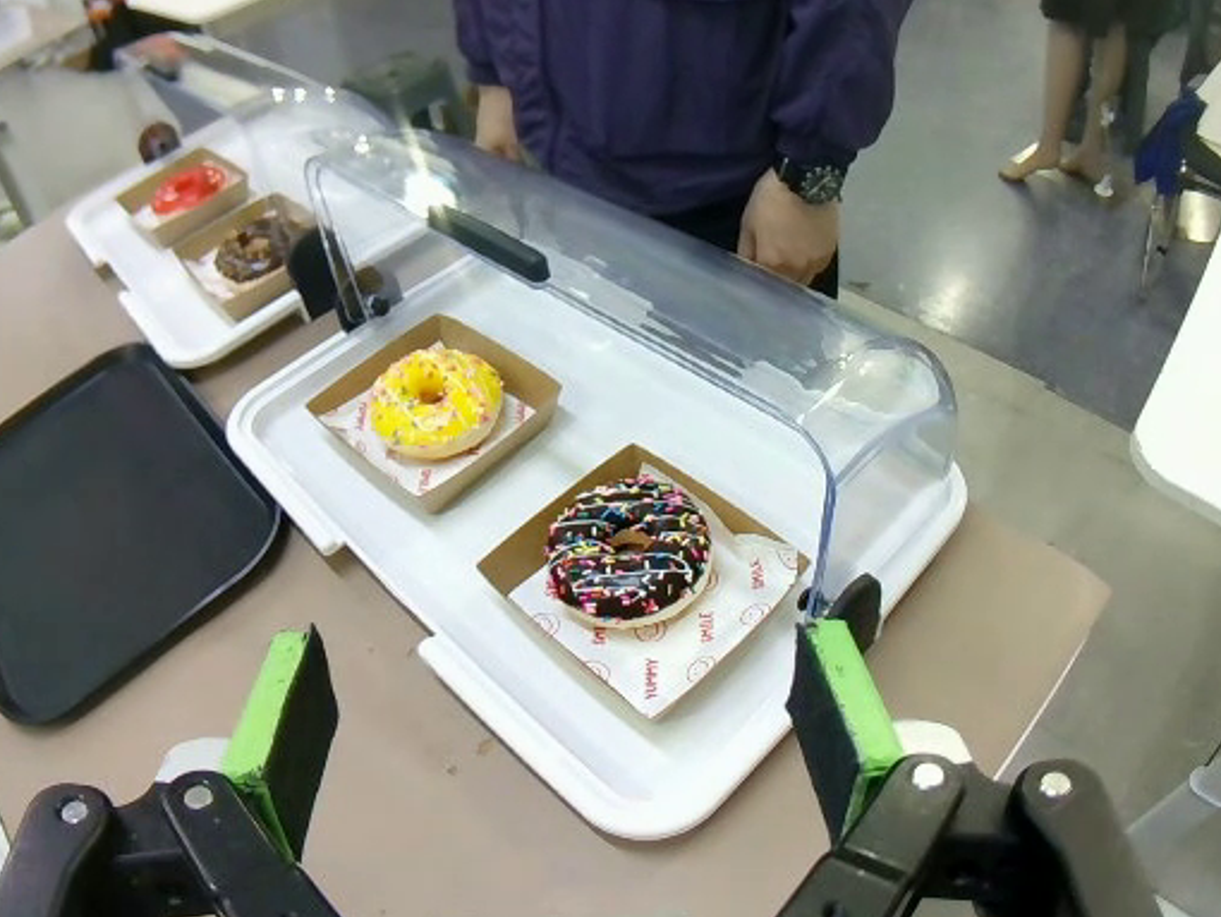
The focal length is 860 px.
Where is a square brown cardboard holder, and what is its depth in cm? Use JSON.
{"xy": [523, 377], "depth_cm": 60.6}
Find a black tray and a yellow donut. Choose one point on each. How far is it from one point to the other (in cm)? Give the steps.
Black tray: pixel (101, 520), depth ≈ 57.6 cm
Yellow donut: pixel (436, 401), depth ≈ 61.0 cm
Difference in the image plane ≈ 28.2 cm
Depth difference = 61.0 - 57.6 = 3.4 cm
Straight-line distance = √(difference in the image plane² + depth difference²) = √(28.2² + 3.4²) = 28.4 cm
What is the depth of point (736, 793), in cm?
40.2
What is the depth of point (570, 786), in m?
0.390
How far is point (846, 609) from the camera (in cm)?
40.9
